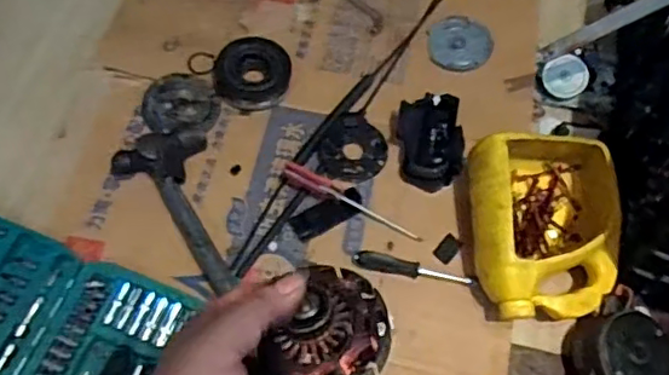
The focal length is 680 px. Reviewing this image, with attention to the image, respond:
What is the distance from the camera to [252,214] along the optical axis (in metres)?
0.90

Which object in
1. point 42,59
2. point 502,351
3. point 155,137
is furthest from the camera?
point 42,59

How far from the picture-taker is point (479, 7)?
105.9 centimetres

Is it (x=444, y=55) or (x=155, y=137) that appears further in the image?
(x=444, y=55)

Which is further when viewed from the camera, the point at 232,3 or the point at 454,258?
the point at 232,3

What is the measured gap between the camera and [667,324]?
86.1 centimetres

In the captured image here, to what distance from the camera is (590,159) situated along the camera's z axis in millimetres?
867

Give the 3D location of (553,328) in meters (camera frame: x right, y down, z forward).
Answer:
(0.281, 0.181, 0.855)

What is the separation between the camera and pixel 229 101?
98.6 cm

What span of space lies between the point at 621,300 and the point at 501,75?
375mm

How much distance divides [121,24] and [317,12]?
0.30 metres

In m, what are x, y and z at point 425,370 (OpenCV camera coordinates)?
(0.110, 0.222, 0.817)

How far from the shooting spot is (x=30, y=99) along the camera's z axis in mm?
969

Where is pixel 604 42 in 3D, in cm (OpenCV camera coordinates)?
(40.5, -21.7, 99.8)

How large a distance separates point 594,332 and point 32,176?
2.426 ft

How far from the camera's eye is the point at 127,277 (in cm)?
83.3

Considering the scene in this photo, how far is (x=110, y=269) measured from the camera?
0.84m

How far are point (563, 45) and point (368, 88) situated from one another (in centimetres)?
27.9

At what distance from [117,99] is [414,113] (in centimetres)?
41.8

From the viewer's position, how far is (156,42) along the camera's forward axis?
1032 millimetres

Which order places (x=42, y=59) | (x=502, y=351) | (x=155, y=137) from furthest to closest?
(x=42, y=59), (x=155, y=137), (x=502, y=351)

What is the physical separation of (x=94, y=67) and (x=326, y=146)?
0.36m

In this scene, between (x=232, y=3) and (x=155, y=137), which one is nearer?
(x=155, y=137)
